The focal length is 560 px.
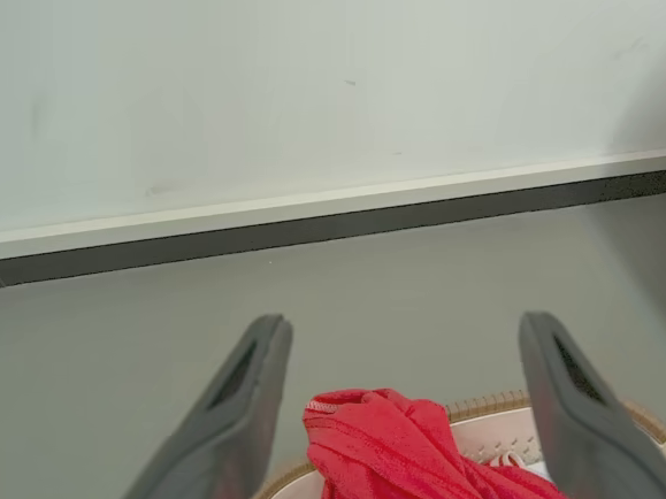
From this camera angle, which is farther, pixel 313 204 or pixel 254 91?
pixel 313 204

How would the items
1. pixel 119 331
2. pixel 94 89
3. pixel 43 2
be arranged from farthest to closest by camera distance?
1. pixel 119 331
2. pixel 94 89
3. pixel 43 2

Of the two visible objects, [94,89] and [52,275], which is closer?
[94,89]

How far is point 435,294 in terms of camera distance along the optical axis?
61.6 cm

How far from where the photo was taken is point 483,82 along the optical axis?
573mm

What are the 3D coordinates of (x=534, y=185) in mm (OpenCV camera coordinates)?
(248, -79, 673)

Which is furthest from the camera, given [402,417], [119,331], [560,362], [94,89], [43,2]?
[119,331]

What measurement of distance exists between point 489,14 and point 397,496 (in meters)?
0.43

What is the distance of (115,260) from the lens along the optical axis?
642 mm

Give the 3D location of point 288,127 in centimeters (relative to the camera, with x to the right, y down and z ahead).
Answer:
(-4.2, -12.1, 57.2)

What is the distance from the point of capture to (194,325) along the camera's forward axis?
0.60 m

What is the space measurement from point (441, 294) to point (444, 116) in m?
0.19

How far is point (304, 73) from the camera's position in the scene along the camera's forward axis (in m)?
0.54

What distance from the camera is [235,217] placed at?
2.049 ft

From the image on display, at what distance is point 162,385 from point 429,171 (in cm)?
36.4

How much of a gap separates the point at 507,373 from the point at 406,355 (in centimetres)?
10.3

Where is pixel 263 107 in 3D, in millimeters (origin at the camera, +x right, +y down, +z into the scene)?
(-63, -135, 553)

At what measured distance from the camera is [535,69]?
57.3 cm

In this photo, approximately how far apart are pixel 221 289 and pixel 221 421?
561 millimetres

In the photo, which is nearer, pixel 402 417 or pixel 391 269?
pixel 402 417

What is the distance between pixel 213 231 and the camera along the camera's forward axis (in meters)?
0.64

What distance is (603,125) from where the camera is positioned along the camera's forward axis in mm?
639

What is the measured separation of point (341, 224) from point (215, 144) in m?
0.17
